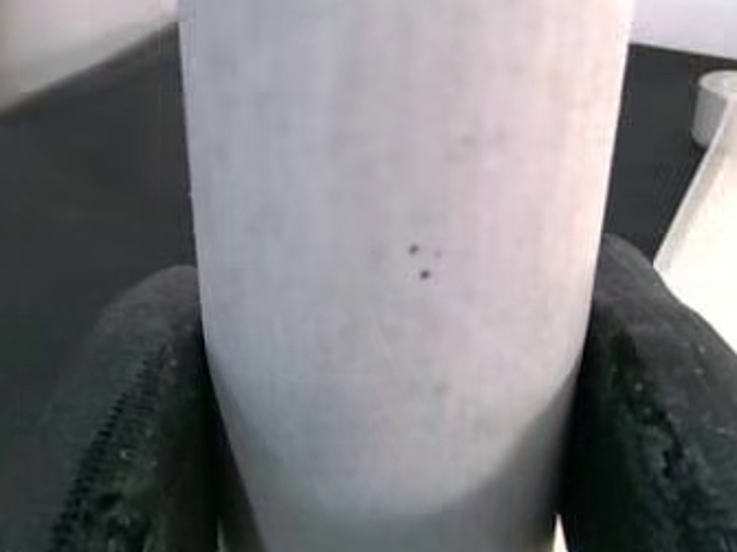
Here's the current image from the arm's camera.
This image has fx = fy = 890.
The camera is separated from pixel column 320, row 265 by six centimetres.
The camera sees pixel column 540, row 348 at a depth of seven centimetres.
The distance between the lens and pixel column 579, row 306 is seven centimetres.
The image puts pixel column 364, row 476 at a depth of seven centimetres.
